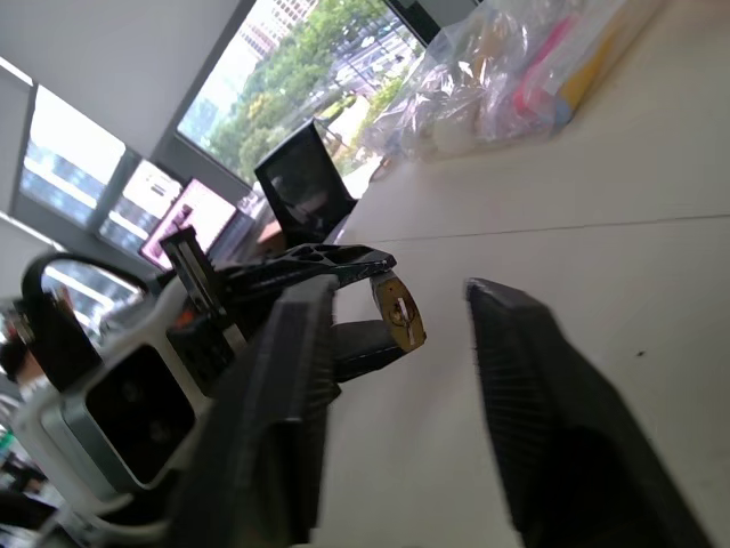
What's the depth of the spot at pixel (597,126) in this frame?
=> 35.9 cm
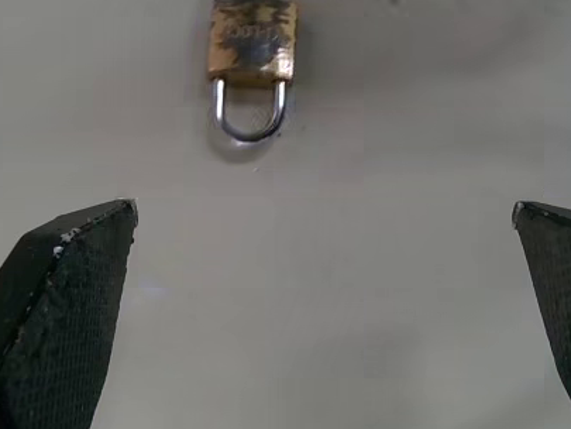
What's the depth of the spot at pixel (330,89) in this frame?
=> 13.2 cm
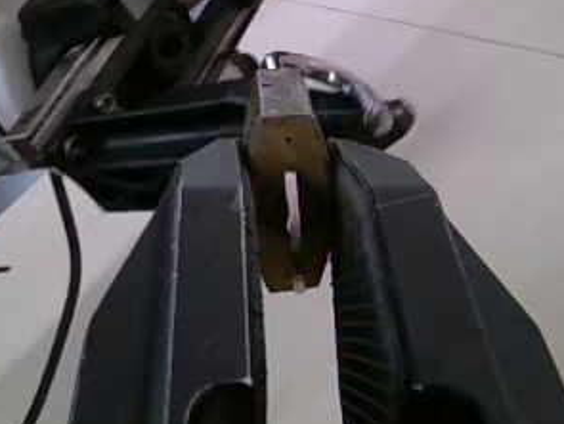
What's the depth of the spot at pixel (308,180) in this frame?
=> 9.8 cm
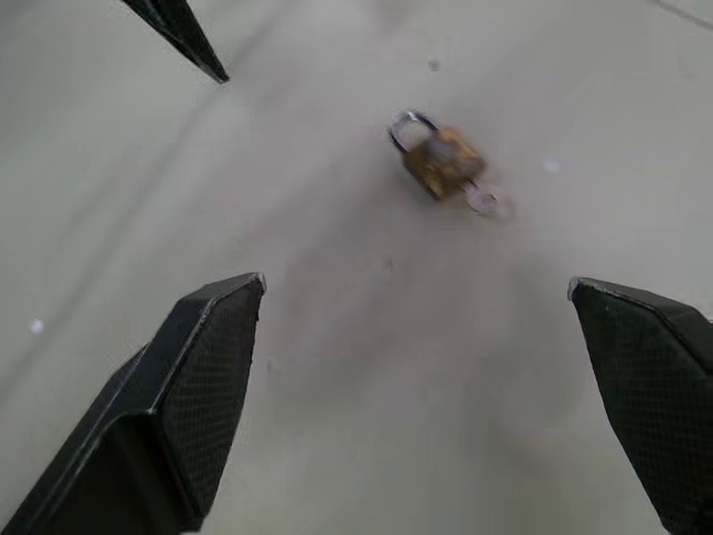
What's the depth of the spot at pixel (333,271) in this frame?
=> 14.0 cm
